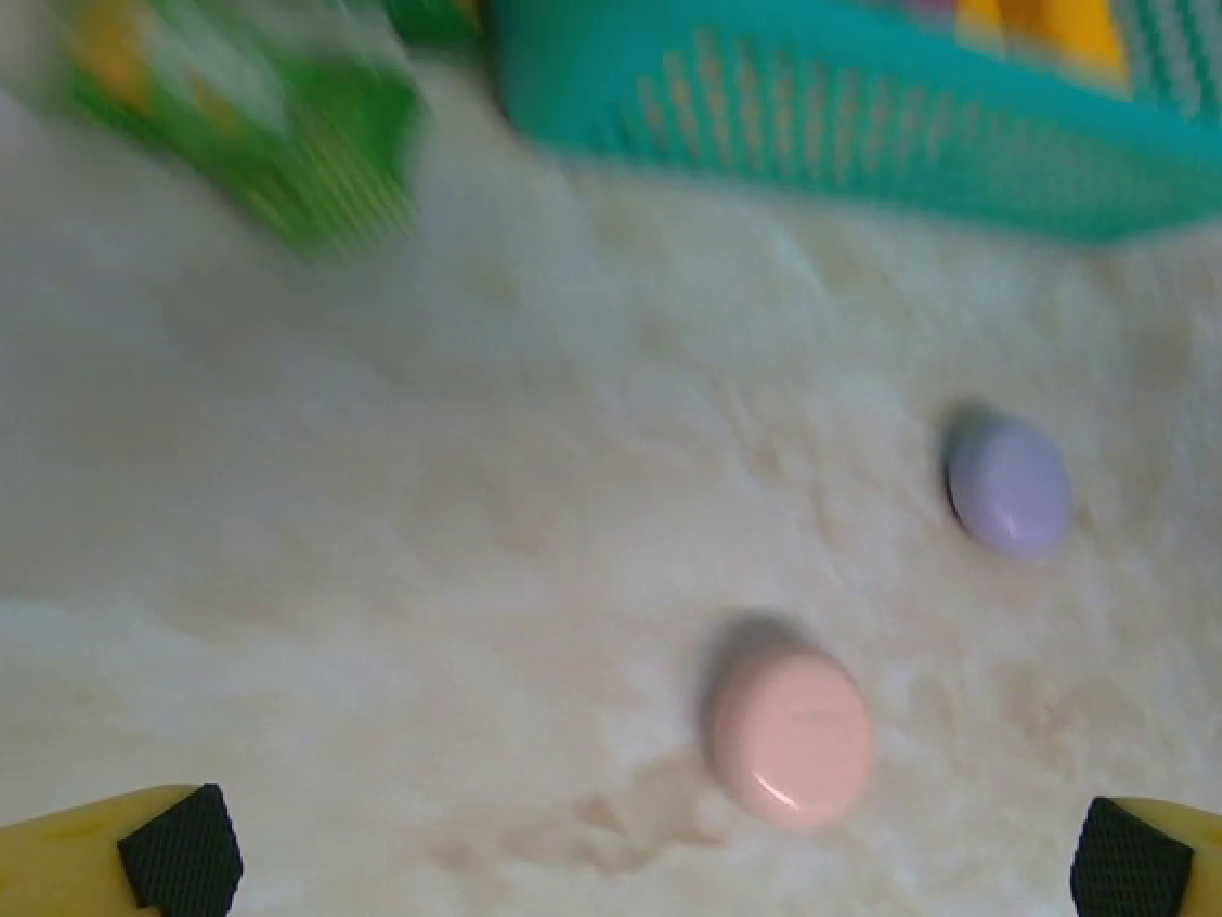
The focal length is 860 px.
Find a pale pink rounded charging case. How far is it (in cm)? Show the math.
Position in the image: (789, 718)
Edge pixels: (791, 647), (791, 829)
Apparent span = 829 - 647 = 182 px
Real span ~ 4.8 cm
Depth = focal length * real span / apparent span = 860 * 4.8 / 182 = 22.7 cm
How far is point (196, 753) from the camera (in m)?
0.18
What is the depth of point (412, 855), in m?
0.19
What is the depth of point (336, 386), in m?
0.21
